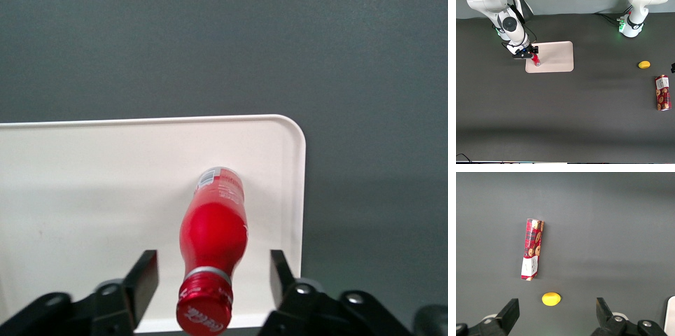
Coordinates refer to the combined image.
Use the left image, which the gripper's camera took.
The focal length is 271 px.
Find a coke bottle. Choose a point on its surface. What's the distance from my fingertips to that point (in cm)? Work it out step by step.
Where the fingertips would meet: at (210, 261), depth: about 15.5 cm
Coke bottle: at (214, 241), depth: about 15.5 cm
Ahead = object depth - fingertip depth = 15.5 - 15.5 = 0.0 cm
Right of the fingertips: about 0.2 cm
Down from the fingertips: about -1.1 cm
Straight-line distance = sqrt(ahead^2 + right^2 + down^2) = sqrt(0.0^2 + 0.2^2 + (-1.1)^2) = 1.1 cm
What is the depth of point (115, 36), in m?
0.266
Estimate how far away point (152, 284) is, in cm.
13.7
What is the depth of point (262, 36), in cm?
26.8
